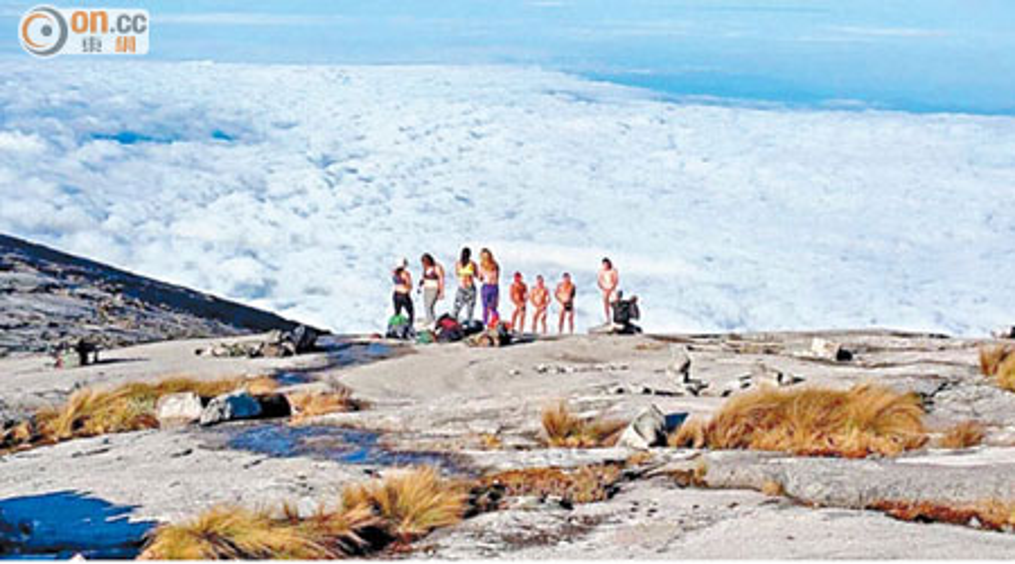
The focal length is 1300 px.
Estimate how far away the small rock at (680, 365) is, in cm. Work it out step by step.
Edges: (683, 346), (678, 381)
Actual span ~ 37.3 cm
Span in pixels = sqrt((683 - 678)**2 + (381 - 346)**2) = 35 px
Distance from the camera = focal length * actual span / span in pixels = 1300 * 37.3 / 35 = 1385.4 cm
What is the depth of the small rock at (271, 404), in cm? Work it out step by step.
Edges: (259, 405), (290, 405)
Actual span ~ 29.5 cm
Span in pixels = 290 - 259 = 31 px
Distance from the camera = focal length * actual span / span in pixels = 1300 * 29.5 / 31 = 1237.1 cm
